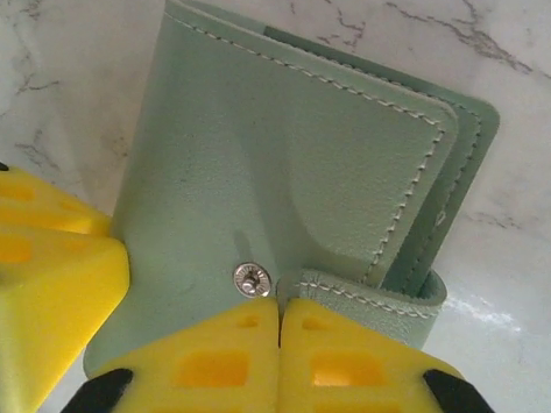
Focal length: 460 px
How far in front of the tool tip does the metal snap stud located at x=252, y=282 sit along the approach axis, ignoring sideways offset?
1.2 cm
